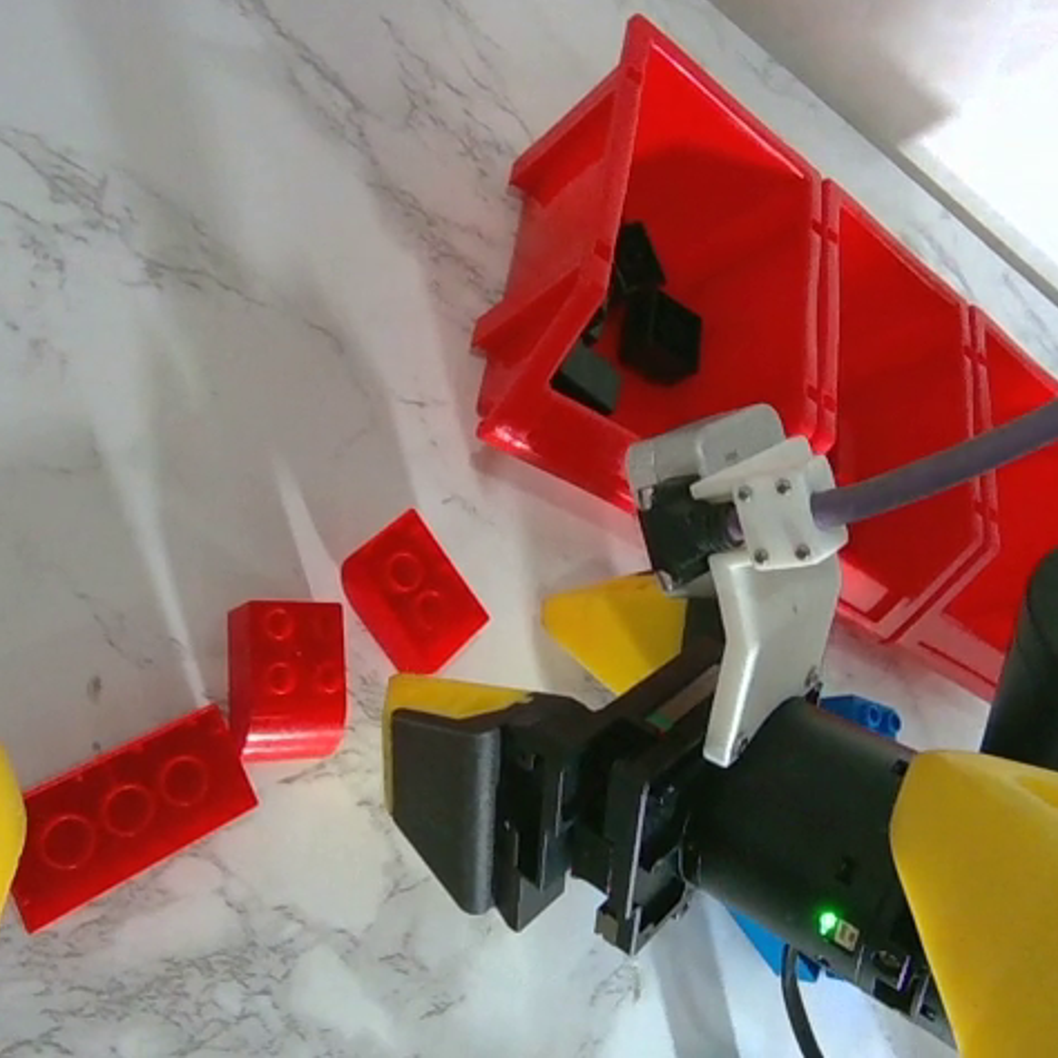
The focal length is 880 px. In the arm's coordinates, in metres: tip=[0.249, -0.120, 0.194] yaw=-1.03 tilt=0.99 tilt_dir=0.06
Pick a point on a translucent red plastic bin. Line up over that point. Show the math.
Translucent red plastic bin: pixel (661, 152)
Going straight down, the gripper lands at: (97, 793)
Offset right in the image ≈ 0.201 m
Offset up in the image ≈ 0.278 m
Image right, in the arm's axes = (cos(yaw), sin(yaw)) = (cos(-1.03), sin(-1.03)) = (0.515, -0.857)
Image up, in the arm's axes = (-sin(yaw), cos(yaw)) = (0.857, 0.515)
Move = offset right × image right + offset up × image up = 0.201 × (0.515, -0.857) + 0.278 × (0.857, 0.515) = (0.342, -0.029) m
New position = tip + move = (0.249, -0.120) + (0.342, -0.029) = (0.591, -0.149) m
Length of the move = √(0.342² + (-0.029)²) = 0.343 m
Lined up before the move (within 0.02 m)? 0.343 ≥ 0.02, so no
